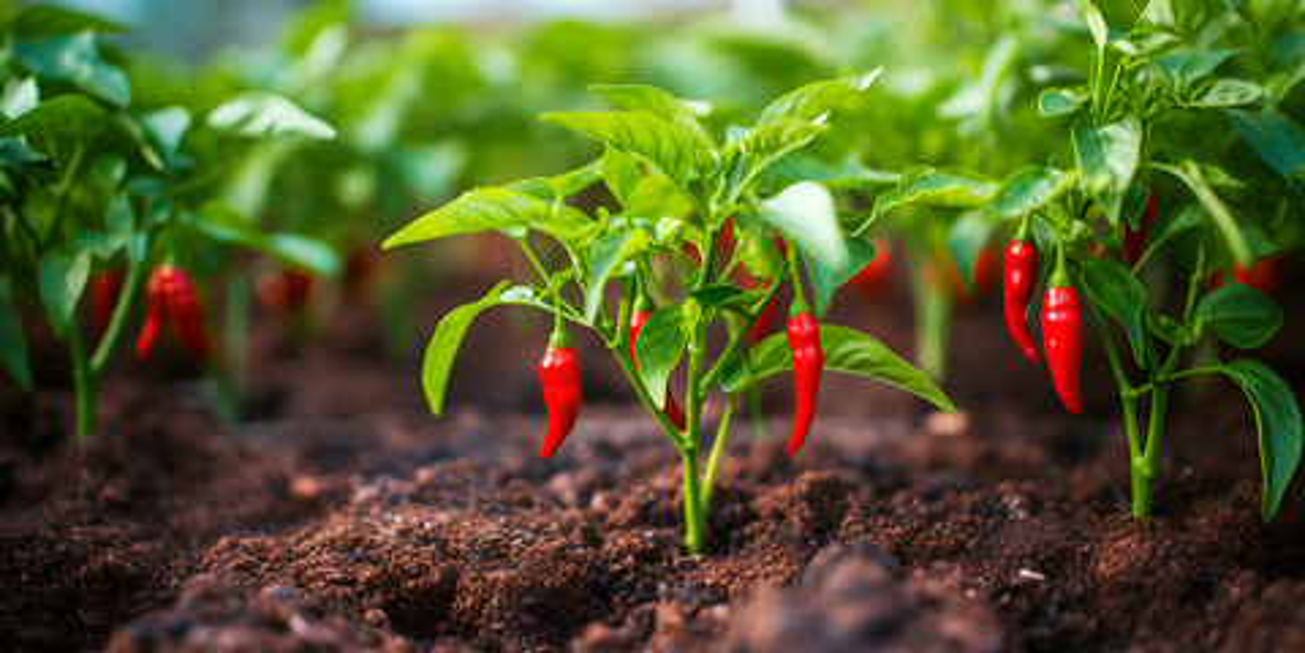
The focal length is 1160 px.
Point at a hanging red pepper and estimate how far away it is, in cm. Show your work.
Position in the image: (1064, 336)
Edges: (1058, 248), (1072, 412)
Apparent span = sqrt((1072 - 1058)^2 + (412 - 248)^2) = 165 px
Physical span ≈ 5.7 cm
Depth = focal length * physical span / apparent span = 1160 * 5.7 / 165 = 40.1 cm
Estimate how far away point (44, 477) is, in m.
0.521
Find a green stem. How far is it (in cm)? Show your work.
Position in the image: (716, 450)
Edges: (702, 510), (735, 393)
Apparent span = sqrt((735 - 702)^2 + (510 - 393)^2) = 122 px
Physical span ≈ 4.7 cm
Depth = focal length * physical span / apparent span = 1160 * 4.7 / 122 = 44.7 cm
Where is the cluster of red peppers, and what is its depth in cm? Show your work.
Position in the image: (1050, 314)
Edges: (1018, 232), (1077, 412)
Apparent span = sqrt((1077 - 1018)^2 + (412 - 232)^2) = 189 px
Physical span ≈ 6.6 cm
Depth = focal length * physical span / apparent span = 1160 * 6.6 / 189 = 40.5 cm
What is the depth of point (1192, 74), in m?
0.406
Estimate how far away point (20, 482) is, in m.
0.519
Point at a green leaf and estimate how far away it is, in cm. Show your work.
Position in the image: (844, 360)
Edges: (751, 352), (950, 401)
Apparent span = sqrt((950 - 751)^2 + (401 - 352)^2) = 205 px
Physical span ≈ 7.4 cm
Depth = focal length * physical span / apparent span = 1160 * 7.4 / 205 = 41.9 cm
